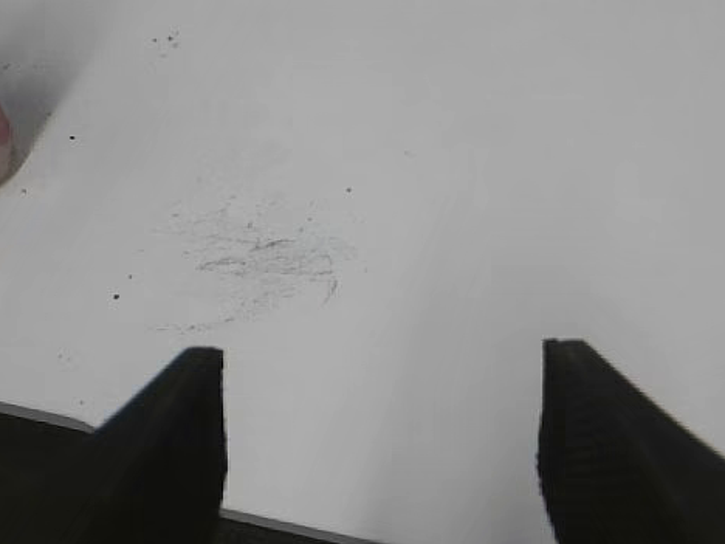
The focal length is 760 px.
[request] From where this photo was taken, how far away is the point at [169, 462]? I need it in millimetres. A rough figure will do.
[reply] 93
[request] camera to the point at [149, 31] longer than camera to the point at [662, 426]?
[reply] yes
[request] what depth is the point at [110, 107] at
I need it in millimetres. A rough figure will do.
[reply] 465
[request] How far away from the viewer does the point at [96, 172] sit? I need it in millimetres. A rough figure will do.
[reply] 438
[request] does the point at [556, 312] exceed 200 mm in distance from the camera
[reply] yes
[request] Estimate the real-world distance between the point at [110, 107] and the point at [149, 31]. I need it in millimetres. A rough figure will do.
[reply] 71
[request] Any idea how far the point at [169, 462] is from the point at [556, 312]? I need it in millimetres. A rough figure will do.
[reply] 323
